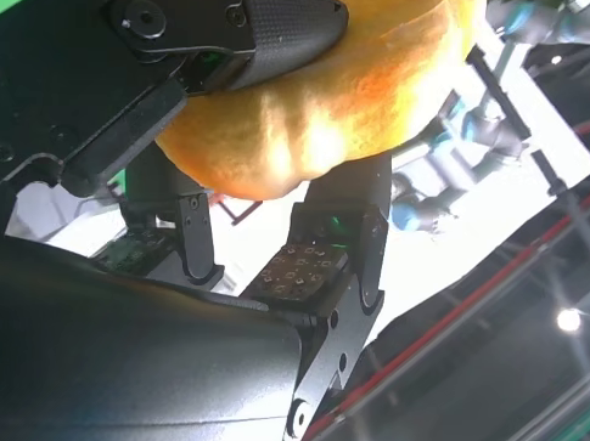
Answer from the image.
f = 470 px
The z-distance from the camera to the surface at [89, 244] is 41.7 inches.
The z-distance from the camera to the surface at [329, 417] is 166.0 inches.
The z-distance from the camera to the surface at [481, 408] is 131.8 inches.
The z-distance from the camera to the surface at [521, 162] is 66.0 inches.
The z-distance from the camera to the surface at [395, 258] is 81.0 inches.
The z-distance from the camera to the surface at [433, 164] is 67.3 inches.
